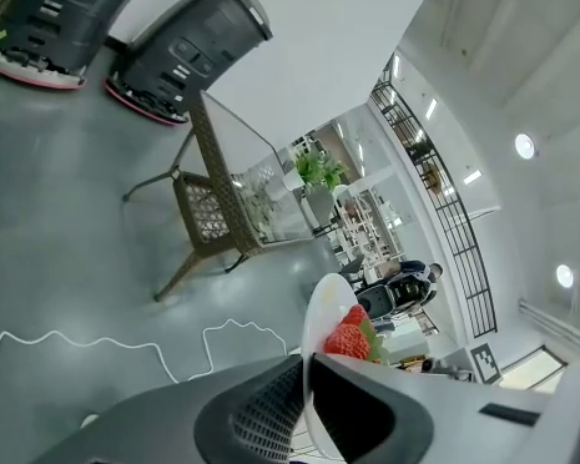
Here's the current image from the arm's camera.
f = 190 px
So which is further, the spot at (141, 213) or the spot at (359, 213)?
spot at (359, 213)

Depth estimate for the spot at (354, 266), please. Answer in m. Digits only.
2.4

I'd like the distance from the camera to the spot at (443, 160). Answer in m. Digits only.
4.4

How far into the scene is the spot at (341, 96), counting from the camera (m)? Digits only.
2.8

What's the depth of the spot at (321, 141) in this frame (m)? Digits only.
5.9

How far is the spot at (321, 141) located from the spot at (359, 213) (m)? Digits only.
2.8

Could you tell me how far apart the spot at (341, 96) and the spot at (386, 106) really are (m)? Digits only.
3.2

